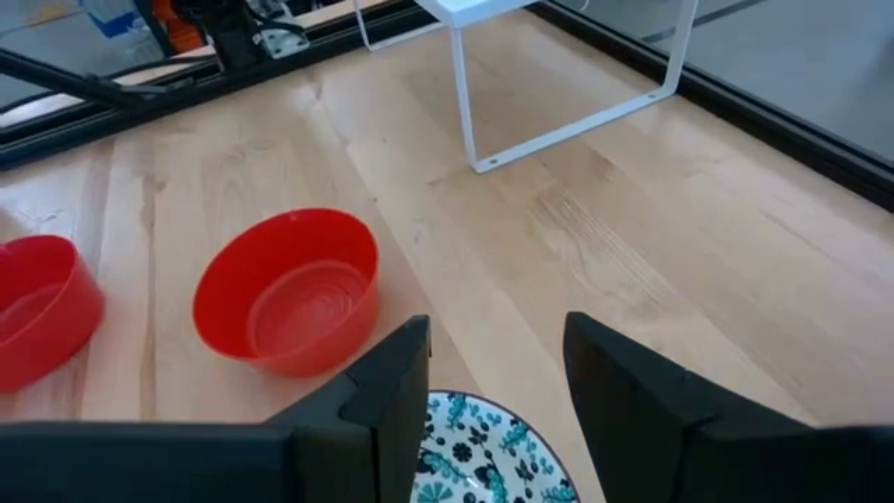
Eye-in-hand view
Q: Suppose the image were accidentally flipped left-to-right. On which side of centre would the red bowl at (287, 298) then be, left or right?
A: right
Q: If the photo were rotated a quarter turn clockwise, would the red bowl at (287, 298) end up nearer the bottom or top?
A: top
